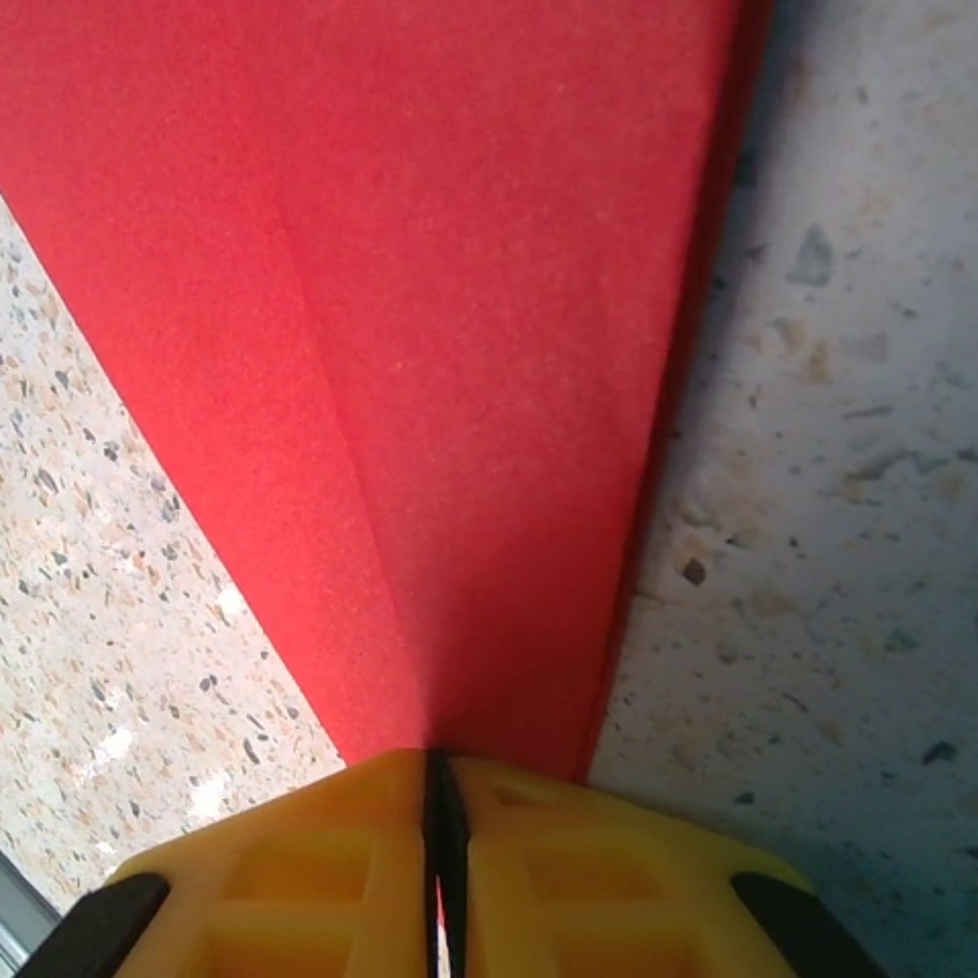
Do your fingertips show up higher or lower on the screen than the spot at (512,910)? higher
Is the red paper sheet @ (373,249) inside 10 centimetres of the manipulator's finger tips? yes
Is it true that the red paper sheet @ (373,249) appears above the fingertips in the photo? yes
